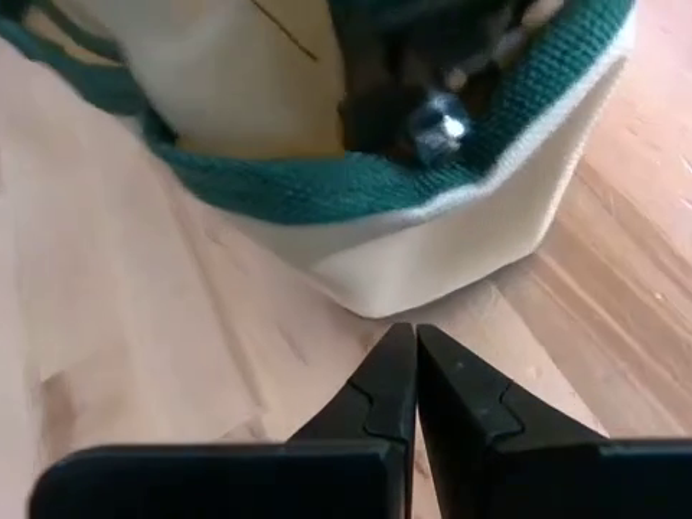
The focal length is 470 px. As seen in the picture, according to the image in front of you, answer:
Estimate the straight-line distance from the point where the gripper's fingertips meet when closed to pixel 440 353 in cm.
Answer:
2.3

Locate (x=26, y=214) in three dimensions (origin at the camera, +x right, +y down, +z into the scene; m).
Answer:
(-0.173, -0.025, 0.264)

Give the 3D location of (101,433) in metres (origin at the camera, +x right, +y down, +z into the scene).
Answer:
(-0.097, 0.069, 0.191)

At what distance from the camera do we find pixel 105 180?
9.93 inches

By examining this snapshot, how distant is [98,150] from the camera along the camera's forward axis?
264 millimetres

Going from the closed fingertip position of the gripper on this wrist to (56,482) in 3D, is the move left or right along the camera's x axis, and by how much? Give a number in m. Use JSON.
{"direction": "left", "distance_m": 0.040}

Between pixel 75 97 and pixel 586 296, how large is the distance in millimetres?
305

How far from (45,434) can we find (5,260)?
0.104m

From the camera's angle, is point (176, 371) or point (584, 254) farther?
point (176, 371)

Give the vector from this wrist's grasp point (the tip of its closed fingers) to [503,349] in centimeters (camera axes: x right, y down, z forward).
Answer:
(3.3, 1.0, 3.9)

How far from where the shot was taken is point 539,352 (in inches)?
5.62

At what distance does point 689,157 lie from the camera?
150mm

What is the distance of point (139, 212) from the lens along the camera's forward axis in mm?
234

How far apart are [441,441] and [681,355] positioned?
0.310 feet

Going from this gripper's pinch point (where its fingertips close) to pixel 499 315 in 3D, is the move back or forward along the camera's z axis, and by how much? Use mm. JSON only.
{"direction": "forward", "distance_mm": 44}

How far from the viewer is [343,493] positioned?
0.035m

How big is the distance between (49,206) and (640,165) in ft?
0.922

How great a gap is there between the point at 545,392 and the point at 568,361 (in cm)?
1.2

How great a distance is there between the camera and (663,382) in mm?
127

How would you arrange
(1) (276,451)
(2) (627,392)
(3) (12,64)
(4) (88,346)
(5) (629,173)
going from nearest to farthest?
(1) (276,451)
(2) (627,392)
(5) (629,173)
(4) (88,346)
(3) (12,64)

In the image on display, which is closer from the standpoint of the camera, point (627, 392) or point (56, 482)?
point (56, 482)

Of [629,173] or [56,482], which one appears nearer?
[56,482]

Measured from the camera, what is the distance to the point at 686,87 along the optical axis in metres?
0.161

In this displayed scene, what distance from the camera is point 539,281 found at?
15.1 centimetres

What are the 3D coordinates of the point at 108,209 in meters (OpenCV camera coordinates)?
(-0.119, -0.025, 0.243)

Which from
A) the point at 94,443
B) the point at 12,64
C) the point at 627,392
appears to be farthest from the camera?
the point at 12,64

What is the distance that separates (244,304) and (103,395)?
0.236ft
